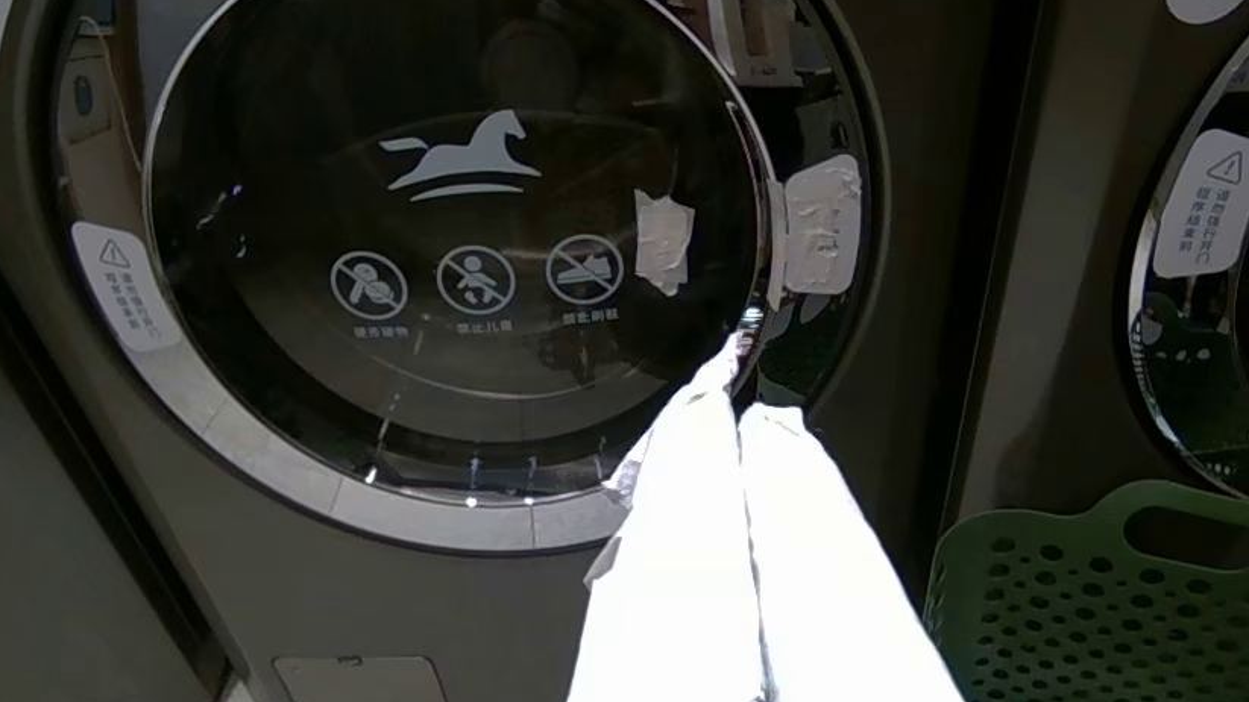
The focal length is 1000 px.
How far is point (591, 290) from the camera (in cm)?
70.7
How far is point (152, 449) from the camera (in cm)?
78.3
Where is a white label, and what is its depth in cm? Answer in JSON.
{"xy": [1226, 166], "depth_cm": 61.0}
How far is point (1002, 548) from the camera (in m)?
0.854
